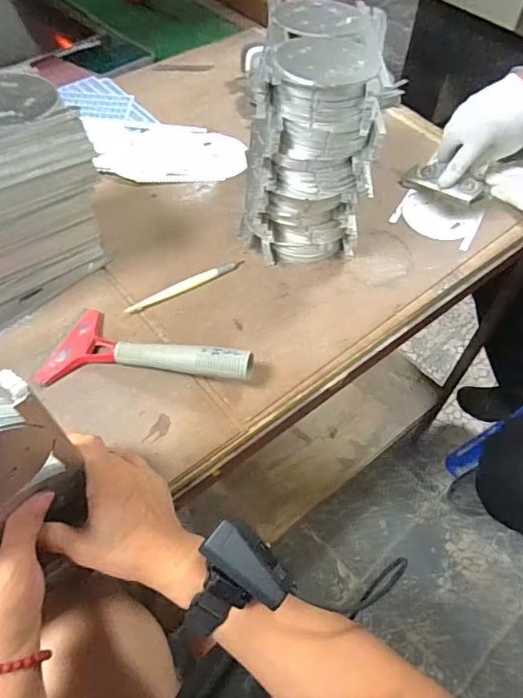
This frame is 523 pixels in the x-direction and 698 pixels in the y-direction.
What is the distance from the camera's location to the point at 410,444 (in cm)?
122.4

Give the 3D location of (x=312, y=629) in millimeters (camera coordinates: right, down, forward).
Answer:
(38, 211, 325)

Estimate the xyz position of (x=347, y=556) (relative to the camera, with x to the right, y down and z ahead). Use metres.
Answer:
(0.210, 0.508, 1.067)

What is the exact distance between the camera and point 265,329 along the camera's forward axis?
0.51m

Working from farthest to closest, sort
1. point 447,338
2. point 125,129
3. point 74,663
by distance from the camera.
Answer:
point 447,338 > point 125,129 > point 74,663

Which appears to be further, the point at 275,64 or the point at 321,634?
the point at 275,64

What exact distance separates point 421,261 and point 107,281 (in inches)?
14.81

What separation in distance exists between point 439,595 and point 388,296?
2.740 feet

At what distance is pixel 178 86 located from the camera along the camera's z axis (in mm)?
796

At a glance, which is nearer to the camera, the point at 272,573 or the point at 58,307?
the point at 272,573

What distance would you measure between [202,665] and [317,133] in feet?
1.76

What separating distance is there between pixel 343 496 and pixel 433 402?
0.33 metres

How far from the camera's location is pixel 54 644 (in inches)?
15.27

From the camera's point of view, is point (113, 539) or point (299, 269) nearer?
point (113, 539)

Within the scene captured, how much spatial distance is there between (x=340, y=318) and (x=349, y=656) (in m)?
0.33

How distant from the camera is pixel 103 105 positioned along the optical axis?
737 millimetres

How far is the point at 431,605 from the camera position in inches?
39.10

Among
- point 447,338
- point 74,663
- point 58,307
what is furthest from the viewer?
point 447,338

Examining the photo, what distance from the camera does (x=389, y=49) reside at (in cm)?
244.7

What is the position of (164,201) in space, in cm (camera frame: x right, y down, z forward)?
(-12.6, -19.0, 63.3)

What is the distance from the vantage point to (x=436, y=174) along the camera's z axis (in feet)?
2.12

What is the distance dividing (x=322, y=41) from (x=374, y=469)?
0.98 m

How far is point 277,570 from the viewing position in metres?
0.32
